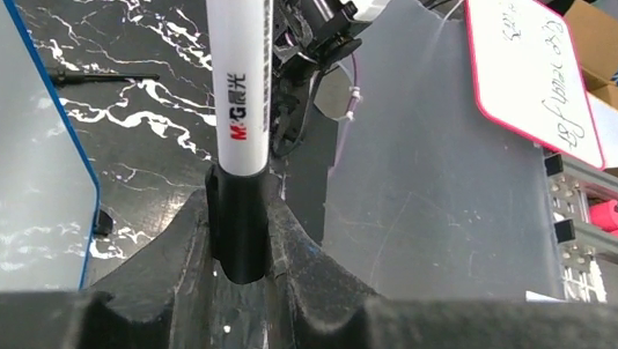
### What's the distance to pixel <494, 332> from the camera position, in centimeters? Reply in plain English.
The depth is 3.4cm.

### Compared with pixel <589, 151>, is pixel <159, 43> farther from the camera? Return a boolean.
False

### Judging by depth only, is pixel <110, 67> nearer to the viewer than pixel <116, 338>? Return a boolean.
False

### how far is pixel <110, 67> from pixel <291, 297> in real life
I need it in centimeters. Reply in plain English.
Roughly 49.0cm in a straight line.

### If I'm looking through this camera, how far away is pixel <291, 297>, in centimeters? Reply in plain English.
Close to 7.4cm.

